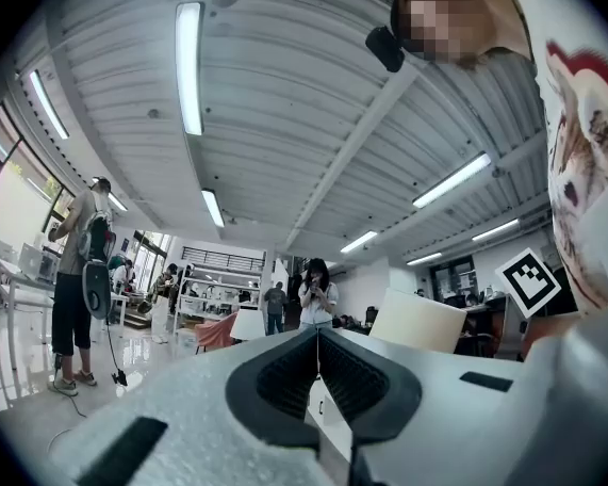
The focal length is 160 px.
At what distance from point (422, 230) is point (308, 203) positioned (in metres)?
2.963

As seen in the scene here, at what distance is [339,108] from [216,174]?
206.2 centimetres

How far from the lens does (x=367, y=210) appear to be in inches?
119.20

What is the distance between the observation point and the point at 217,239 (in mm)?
4587

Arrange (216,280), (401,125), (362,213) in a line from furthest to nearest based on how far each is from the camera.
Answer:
(216,280), (362,213), (401,125)

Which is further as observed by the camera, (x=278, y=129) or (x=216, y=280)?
(x=216, y=280)

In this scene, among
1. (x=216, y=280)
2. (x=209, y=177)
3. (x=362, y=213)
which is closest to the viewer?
(x=209, y=177)

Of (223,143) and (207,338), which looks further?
(207,338)

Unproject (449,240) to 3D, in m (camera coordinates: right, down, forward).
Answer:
(4.186, -0.120, 3.584)

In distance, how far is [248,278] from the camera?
4.472 metres

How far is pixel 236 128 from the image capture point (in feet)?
5.445

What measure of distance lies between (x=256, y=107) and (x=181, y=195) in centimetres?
248.1

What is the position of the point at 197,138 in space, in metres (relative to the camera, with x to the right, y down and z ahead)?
(-1.430, -1.405, 1.725)

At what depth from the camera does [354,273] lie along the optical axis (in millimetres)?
6119

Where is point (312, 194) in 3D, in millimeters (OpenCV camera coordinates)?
(145, -860, 2768)

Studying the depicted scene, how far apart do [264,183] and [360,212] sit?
1.914m

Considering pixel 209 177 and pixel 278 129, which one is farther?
pixel 209 177

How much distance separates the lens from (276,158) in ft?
6.859

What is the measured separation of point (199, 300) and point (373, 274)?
5.396m

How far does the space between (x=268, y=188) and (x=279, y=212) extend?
768 mm

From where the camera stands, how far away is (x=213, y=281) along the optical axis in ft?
12.564

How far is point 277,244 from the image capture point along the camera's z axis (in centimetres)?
496.4

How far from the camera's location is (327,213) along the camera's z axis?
3261 mm
